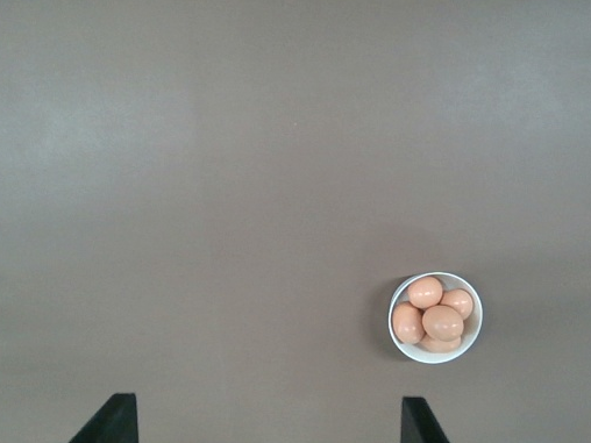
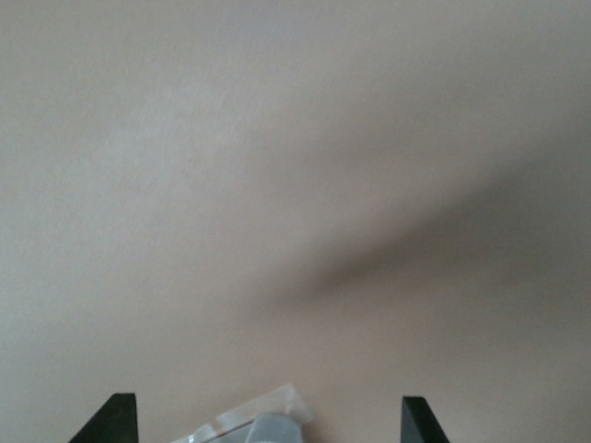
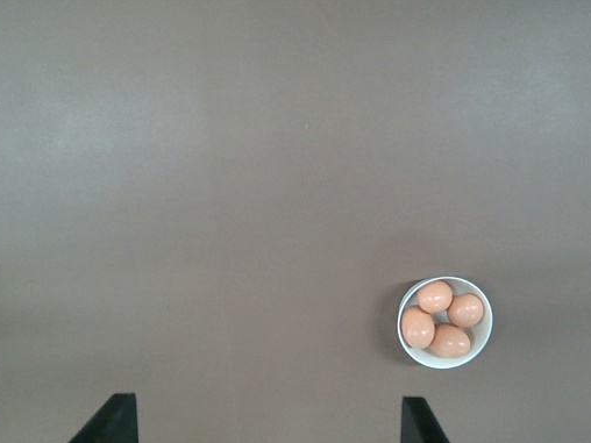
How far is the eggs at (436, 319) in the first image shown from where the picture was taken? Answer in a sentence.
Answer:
I'd estimate 539 mm.
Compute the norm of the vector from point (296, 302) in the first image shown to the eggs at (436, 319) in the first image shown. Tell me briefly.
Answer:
Around 180 mm, point to point.
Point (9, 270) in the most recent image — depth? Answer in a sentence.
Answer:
It's 589 mm away.
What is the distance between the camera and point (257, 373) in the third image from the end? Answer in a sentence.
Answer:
I'd say 604 mm.
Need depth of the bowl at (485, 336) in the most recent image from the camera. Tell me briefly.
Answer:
Looks like 557 mm.
